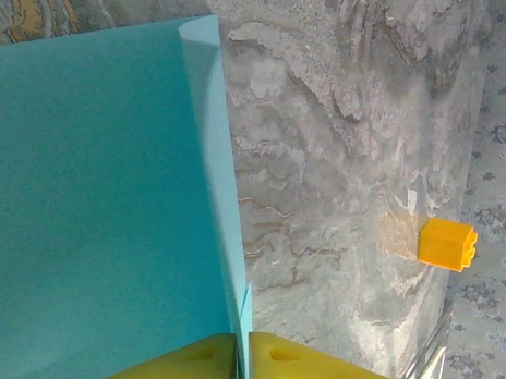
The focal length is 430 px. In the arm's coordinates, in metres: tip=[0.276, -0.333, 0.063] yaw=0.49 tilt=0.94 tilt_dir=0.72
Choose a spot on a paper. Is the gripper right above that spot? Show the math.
Paper: at (65, 219)
Where the gripper would land: (124, 302)
Offset right in the image ≈ -0.014 m
Offset up in the image ≈ 0.028 m
Image right, in the arm's axes = (cos(yaw), sin(yaw)) = (cos(0.49), sin(0.49)) = (0.882, 0.471)
Image up, in the arm's axes = (-sin(yaw), cos(yaw)) = (-0.471, 0.882)
Move = offset right × image right + offset up × image up = -0.014 × (0.882, 0.471) + 0.028 × (-0.471, 0.882) = (-0.026, 0.018) m
Target = tip + move = (0.276, -0.333) + (-0.026, 0.018) = (0.250, -0.315) m
Length of the move = √((-0.026)² + 0.018²) = 0.032 m
Lined up (within 0.02 m)? 0.032 ≥ 0.02, so no
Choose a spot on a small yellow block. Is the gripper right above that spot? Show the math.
Small yellow block: at (448, 241)
Where the gripper would land: (124, 302)
Offset right in the image ≈ 0.331 m
Offset up in the image ≈ -0.078 m, after correcting for the viewing angle (in raw pixels, the point is above the landing spot)
Image right, in the arm's axes = (cos(yaw), sin(yaw)) = (cos(0.49), sin(0.49)) = (0.882, 0.471)
Image up, in the arm's axes = (-sin(yaw), cos(yaw)) = (-0.471, 0.882)
Move = offset right × image right + offset up × image up = 0.331 × (0.882, 0.471) + (-0.078) × (-0.471, 0.882) = (0.329, 0.087) m
Target = tip + move = (0.276, -0.333) + (0.329, 0.087) = (0.605, -0.246) m
Length of the move = √(0.329² + 0.087²) = 0.340 m
Lined up (within 0.02 m)? 0.340 ≥ 0.02, so no
